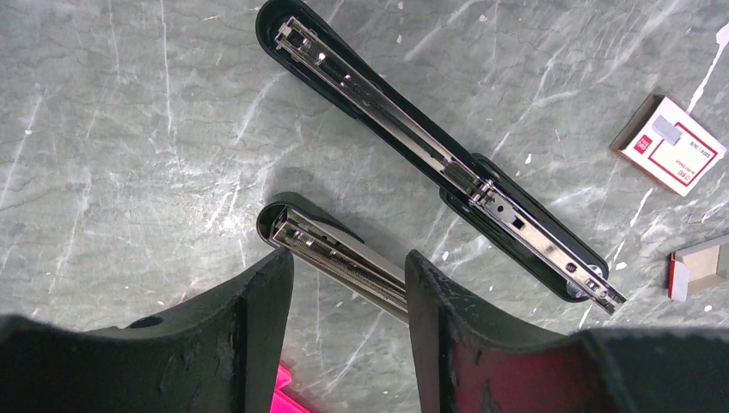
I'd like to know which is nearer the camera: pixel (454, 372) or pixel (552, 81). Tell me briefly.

That's pixel (454, 372).

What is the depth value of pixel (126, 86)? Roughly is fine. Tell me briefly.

Roughly 19 centimetres.

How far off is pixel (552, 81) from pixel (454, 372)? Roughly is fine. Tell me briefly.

About 20 centimetres apart.

